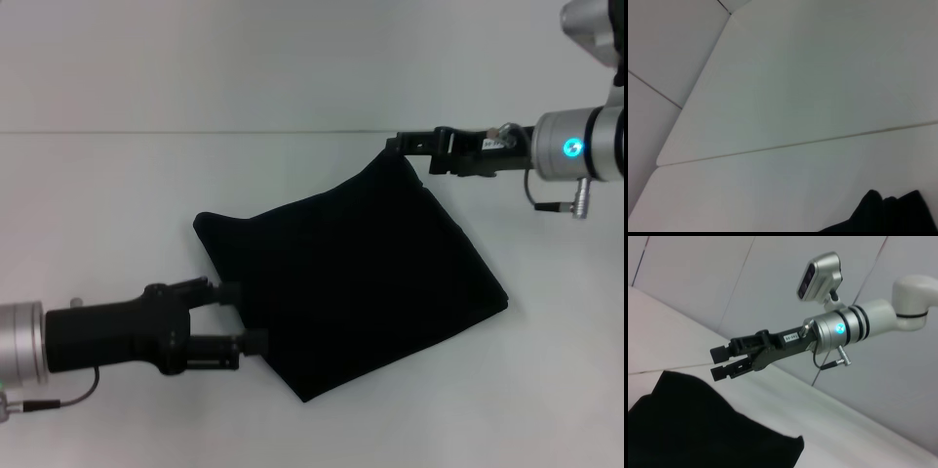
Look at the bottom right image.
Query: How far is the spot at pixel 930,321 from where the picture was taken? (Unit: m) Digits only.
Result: 0.771
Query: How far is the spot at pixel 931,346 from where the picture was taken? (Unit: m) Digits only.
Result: 0.773
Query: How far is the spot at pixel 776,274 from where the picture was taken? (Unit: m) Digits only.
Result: 0.894
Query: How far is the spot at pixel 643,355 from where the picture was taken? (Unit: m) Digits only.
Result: 0.572
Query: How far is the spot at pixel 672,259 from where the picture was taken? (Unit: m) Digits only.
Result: 1.003
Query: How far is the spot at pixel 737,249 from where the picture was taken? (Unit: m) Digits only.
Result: 0.928
